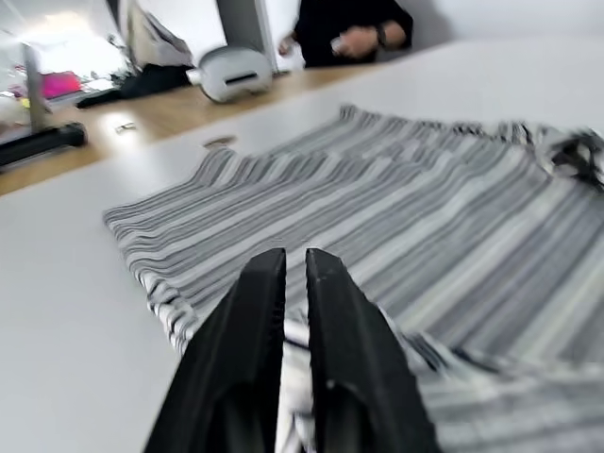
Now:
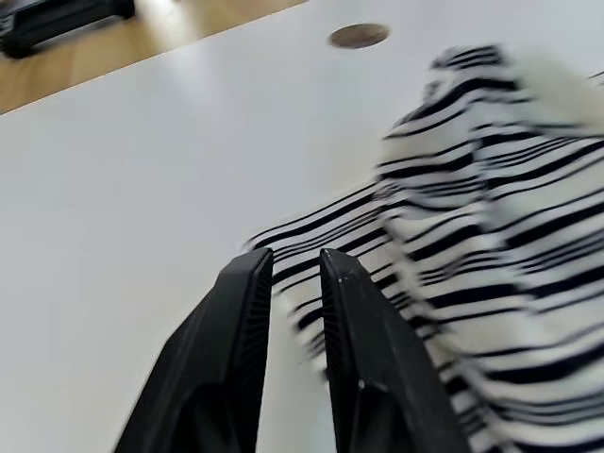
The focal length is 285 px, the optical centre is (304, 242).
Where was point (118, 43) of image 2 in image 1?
[67, 162]
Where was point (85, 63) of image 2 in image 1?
[39, 176]
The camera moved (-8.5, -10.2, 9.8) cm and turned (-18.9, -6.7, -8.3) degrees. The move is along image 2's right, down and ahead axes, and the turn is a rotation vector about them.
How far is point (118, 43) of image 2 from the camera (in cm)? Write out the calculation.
Same point in image 1: (67, 162)
Lens distortion: small
Without the rotation = (67, 162) rotated by (18.9, 6.7, 8.3) degrees = (105, 23)
Shift in y = 23 - 43 = -20 px
Pixels from centre = 23 - 242 = -219 px
Depth = (focal length * move down - pixels from centre * move ahead) / shift = (285 * (-10.2) - (-219) * 9.8) / (-20) = (-2907 - (-2146.2)) / (-20) = -760.8 / (-20) = 38.0 cm
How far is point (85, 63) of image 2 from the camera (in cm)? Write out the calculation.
Same point in image 1: (39, 176)
Lens distortion: small
Without the rotation = (39, 176) rotated by (18.9, 6.7, 8.3) degrees = (79, 38)
Shift in y = 38 - 63 = -25 px
Pixels from centre = 38 - 242 = -204 px
Depth = (focal length * move down - pixels from centre * move ahead) / shift = (285 * (-10.2) - (-204) * 9.8) / (-25) = (-2907 - (-1999.2)) / (-25) = -907.8 / (-25) = 36.3 cm
